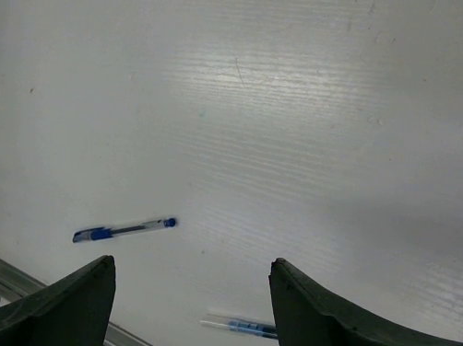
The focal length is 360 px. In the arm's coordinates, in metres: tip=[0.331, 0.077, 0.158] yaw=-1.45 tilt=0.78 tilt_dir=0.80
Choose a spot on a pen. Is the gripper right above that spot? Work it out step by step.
Pen: at (106, 232)
Where the gripper would land: (301, 197)
Gap right in the image ~ -0.202 m
Gap up in the image ~ -0.062 m
Image right, in the arm's axes = (cos(yaw), sin(yaw)) = (cos(-1.45), sin(-1.45)) = (0.121, -0.993)
Image up, in the arm's axes = (-sin(yaw), cos(yaw)) = (0.993, 0.121)
Move = gap right * image right + gap up * image up = -0.202 * (0.121, -0.993) + (-0.062) * (0.993, 0.121) = (-0.086, 0.193) m
Target = tip + move = (0.331, 0.077) + (-0.086, 0.193) = (0.245, 0.270) m
Distance to move = sqrt((-0.086)**2 + 0.193**2) = 0.211 m
Lined up (within 0.02 m)? 0.211 >= 0.02, so no
